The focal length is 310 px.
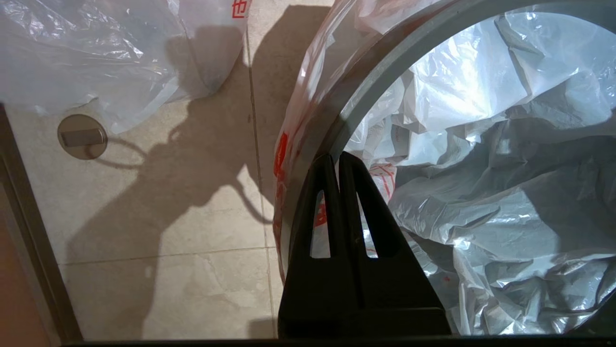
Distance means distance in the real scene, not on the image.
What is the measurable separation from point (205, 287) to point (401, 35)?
1.565ft

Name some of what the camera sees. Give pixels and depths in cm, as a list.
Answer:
- pale bag (87, 48): 29.6 cm

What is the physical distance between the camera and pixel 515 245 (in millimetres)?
220

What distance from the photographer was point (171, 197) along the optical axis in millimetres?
439

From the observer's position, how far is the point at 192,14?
0.323m

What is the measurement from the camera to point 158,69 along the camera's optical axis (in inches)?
12.53

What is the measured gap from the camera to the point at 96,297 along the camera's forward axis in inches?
18.78

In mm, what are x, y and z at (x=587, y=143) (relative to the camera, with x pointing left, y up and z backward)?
(-187, 23, -206)

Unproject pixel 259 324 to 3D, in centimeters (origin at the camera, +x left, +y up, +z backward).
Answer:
(7.9, -24.3, -51.8)

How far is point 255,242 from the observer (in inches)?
18.57

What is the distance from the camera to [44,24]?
280 millimetres

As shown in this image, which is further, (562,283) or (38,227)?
(38,227)

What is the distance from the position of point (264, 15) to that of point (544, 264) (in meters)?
0.373

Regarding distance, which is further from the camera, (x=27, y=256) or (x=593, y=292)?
(x=27, y=256)

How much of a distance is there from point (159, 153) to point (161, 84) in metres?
0.129

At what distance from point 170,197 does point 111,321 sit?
23.7 cm

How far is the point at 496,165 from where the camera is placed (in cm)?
24.9

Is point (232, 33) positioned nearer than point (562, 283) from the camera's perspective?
No
